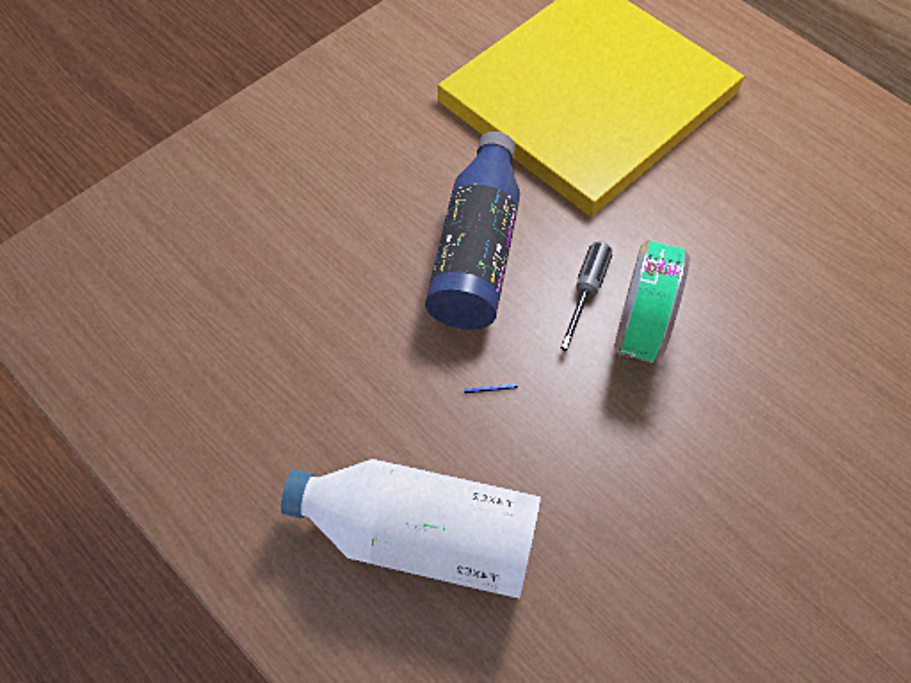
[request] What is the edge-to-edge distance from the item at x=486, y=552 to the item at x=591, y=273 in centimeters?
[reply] 13.1
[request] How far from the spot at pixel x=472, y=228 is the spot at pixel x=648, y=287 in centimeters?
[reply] 14.1
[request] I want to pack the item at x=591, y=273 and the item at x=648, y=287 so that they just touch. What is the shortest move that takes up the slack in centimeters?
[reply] 2.1
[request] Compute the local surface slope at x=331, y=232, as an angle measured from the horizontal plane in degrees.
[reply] 0
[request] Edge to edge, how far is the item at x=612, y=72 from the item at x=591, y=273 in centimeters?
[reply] 3.3
